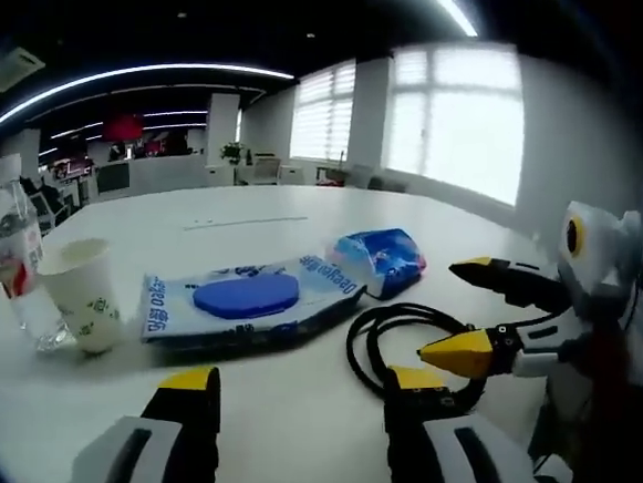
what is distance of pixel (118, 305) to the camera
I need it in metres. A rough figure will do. ~0.18m
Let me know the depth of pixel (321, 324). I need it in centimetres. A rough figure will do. ~21cm
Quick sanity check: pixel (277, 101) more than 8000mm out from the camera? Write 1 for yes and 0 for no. 0
